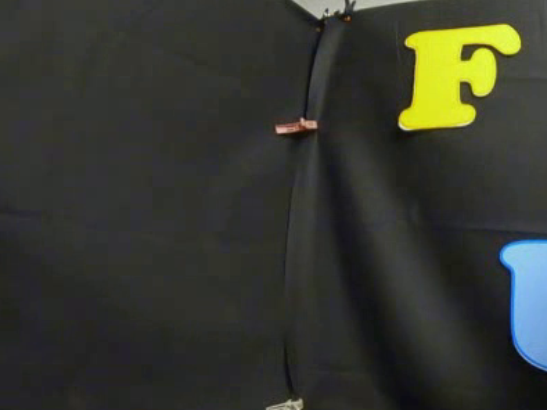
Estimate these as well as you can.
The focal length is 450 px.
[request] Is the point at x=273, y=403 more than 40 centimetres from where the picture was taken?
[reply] Yes.
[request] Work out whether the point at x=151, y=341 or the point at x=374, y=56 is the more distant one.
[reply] The point at x=374, y=56 is the more distant one.
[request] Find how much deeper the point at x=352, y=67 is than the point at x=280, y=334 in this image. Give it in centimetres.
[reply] Around 15.1 centimetres deeper.
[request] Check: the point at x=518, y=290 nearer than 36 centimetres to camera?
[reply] No.
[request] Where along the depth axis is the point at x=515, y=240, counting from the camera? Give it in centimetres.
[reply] It's about 79.7 centimetres away.
